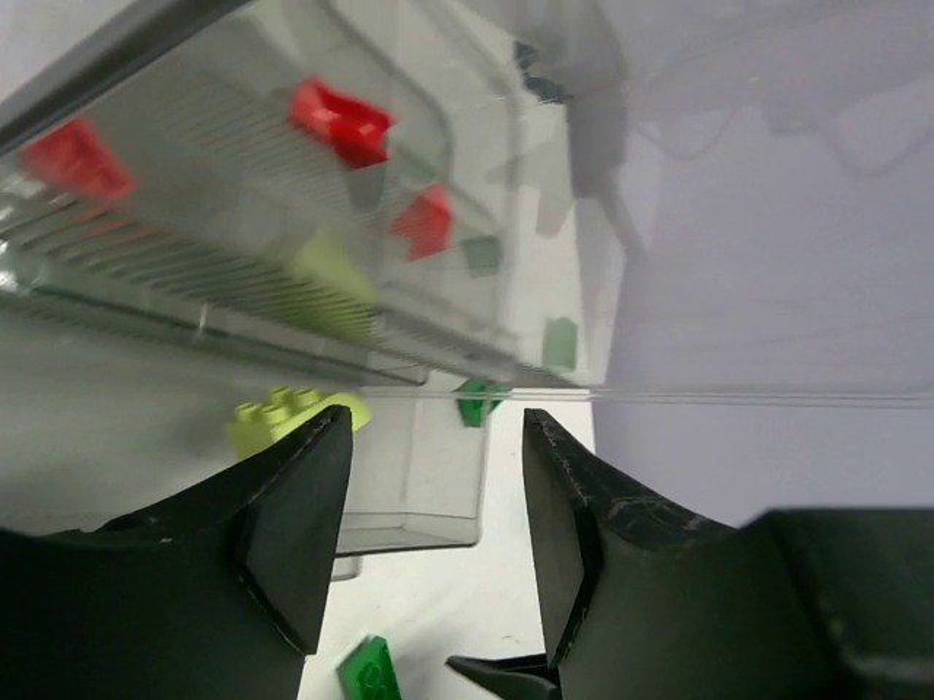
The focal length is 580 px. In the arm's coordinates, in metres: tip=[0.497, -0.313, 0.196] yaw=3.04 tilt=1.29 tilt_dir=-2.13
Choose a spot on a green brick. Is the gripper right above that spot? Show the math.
Green brick: at (368, 674)
Going straight down, the gripper lands at: (107, 427)
Offset right in the image ≈ 0.167 m
Offset up in the image ≈ -0.151 m
Image right, in the arm's axes = (cos(yaw), sin(yaw)) = (cos(3.04), sin(3.04)) = (-0.995, 0.101)
Image up, in the arm's axes = (-sin(yaw), cos(yaw)) = (-0.101, -0.995)
Move = offset right × image right + offset up × image up = 0.167 × (-0.995, 0.101) + (-0.151) × (-0.101, -0.995) = (-0.151, 0.167) m
Goal = tip + move = (0.497, -0.313) + (-0.151, 0.167) = (0.346, -0.146) m
Distance to move = √((-0.151)² + 0.167²) = 0.225 m
Lined up (within 0.02 m)? 0.225 ≥ 0.02, so no
